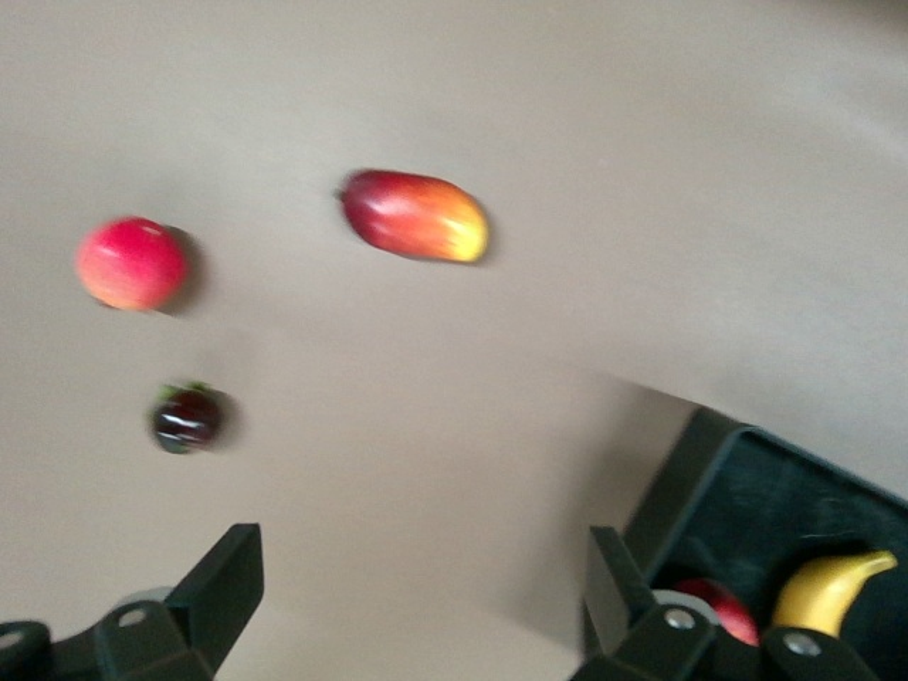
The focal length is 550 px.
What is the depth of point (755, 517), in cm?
47.4
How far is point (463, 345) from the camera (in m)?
0.48
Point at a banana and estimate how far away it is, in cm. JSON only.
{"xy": [817, 596], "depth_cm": 43.4}
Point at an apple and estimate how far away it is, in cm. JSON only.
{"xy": [131, 261], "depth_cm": 44.7}
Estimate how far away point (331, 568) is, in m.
0.53
